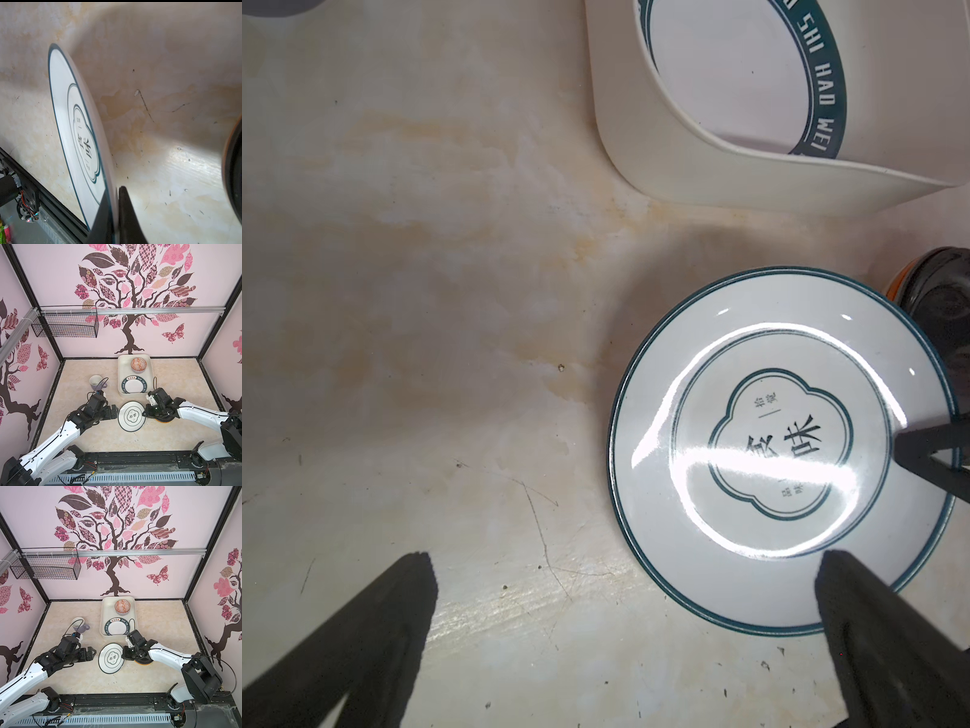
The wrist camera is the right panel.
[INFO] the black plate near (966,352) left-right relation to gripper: Right
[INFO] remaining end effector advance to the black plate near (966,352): 22.2 cm
